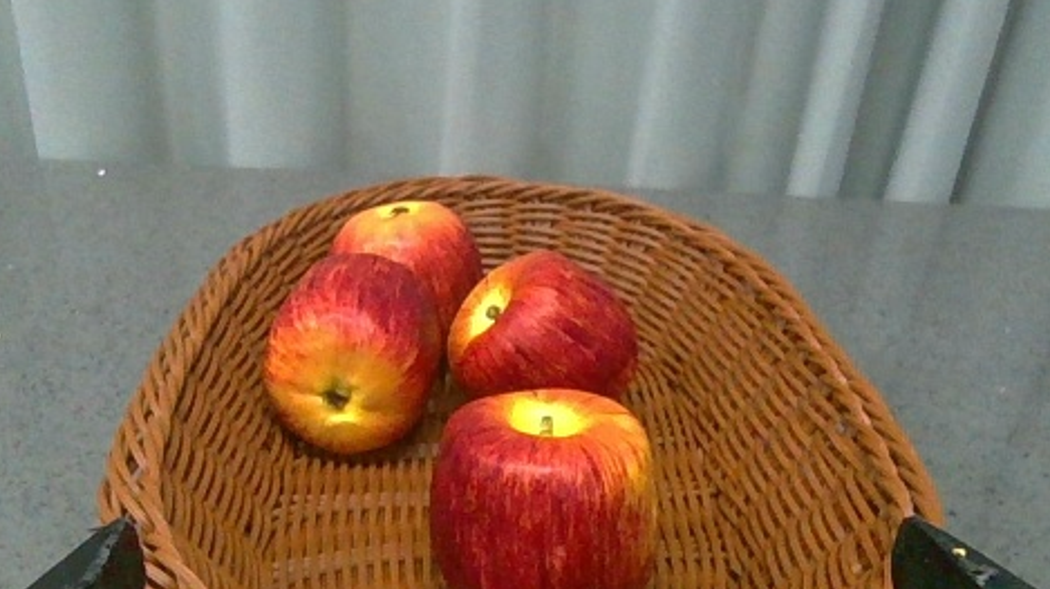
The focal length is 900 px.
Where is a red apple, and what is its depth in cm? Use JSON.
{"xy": [540, 323], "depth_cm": 31.6}
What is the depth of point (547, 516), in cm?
23.5
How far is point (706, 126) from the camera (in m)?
0.653
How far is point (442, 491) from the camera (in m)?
0.258
